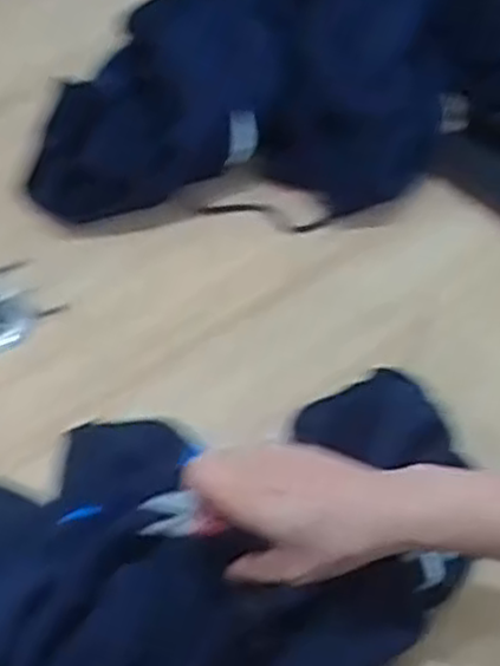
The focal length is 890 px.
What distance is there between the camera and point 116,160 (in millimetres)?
773

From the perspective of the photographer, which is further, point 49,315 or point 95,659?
point 49,315

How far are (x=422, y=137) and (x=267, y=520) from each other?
407mm

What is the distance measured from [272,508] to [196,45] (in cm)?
45.8

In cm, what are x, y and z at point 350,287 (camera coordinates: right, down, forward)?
(7.8, -3.5, 69.9)

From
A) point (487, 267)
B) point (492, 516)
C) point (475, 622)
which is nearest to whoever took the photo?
point (492, 516)

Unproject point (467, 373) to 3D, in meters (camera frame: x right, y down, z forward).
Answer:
(0.154, 0.029, 0.643)

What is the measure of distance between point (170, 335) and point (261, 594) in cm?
23.8

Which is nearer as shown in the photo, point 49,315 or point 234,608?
point 234,608

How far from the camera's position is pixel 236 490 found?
0.501m

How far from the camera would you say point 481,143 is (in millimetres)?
763

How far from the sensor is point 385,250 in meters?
0.714

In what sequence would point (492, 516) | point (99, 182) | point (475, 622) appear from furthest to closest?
point (99, 182) > point (475, 622) > point (492, 516)

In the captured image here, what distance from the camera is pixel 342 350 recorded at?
2.199ft

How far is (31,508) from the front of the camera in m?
0.568

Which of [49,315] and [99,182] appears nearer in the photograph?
[49,315]

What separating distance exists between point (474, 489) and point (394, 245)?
0.284m

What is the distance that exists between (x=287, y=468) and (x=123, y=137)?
381 millimetres

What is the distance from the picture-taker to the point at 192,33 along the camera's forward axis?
0.789m

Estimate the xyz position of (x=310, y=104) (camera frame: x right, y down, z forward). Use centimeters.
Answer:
(5.0, -19.1, 74.6)

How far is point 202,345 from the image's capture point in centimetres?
68.1

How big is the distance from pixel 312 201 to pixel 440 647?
0.376m

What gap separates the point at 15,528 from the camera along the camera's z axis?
559 mm
